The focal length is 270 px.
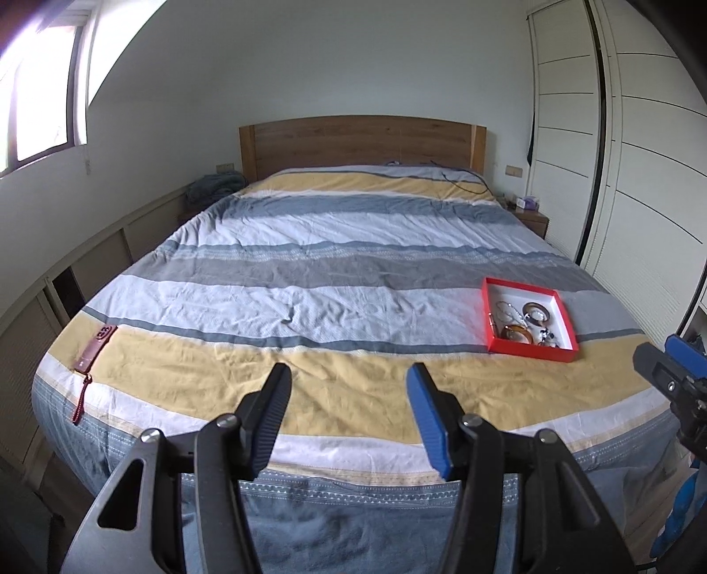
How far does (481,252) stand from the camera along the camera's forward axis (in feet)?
2.584

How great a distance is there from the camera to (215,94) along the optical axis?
1.494 meters

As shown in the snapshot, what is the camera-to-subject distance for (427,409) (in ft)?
0.273

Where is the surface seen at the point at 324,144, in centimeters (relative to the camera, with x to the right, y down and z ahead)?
(-18.0, -110.2, 173.2)

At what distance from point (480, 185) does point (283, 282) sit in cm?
148.1

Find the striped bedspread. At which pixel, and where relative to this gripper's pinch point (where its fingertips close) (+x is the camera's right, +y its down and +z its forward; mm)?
[332,309], offset (-37, -9, 432)

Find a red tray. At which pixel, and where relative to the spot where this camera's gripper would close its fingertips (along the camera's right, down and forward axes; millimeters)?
[530,349], offset (341, 63, 293)

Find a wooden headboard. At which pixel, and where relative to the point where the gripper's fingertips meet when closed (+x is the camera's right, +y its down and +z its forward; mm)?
(363, 146), offset (94, -1117, 1601)

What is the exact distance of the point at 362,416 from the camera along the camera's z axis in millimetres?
356

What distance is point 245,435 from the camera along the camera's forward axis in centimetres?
7.1

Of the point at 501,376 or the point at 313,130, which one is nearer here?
the point at 501,376

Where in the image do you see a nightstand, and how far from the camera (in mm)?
(528,219), 1616 mm

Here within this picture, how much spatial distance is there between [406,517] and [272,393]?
27.3cm

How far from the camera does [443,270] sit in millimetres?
695

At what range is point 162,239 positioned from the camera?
5.053 ft

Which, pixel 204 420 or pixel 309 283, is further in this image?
pixel 309 283

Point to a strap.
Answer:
(79, 402)

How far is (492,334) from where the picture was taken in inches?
17.57

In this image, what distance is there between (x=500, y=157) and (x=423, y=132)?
69.1 centimetres

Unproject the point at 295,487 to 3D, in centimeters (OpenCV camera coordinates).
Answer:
(-6.3, 21.9, 25.3)

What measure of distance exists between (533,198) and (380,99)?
1.402 metres

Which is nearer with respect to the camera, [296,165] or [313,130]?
[313,130]
